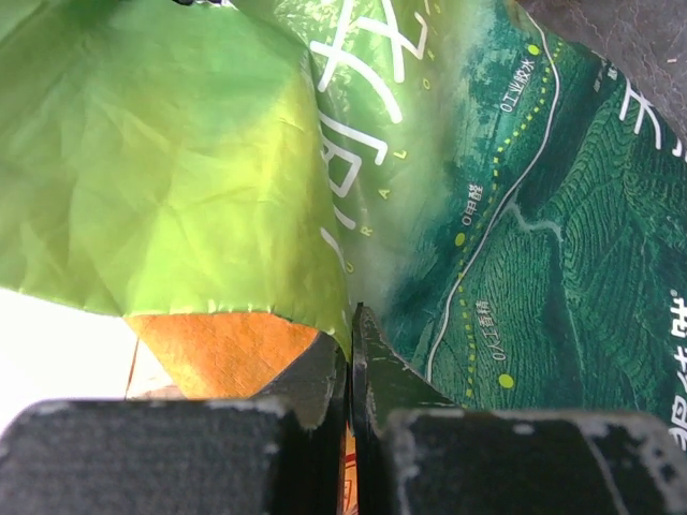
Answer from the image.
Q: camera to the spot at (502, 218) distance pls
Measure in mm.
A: roughly 172mm
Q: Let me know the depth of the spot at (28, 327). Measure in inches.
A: roughly 19.4in
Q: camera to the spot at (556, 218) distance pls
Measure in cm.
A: roughly 18.0cm
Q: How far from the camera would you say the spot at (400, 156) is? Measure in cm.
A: roughly 14.9cm
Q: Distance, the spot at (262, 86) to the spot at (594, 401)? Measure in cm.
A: roughly 15.8cm
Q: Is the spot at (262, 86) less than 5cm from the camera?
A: no
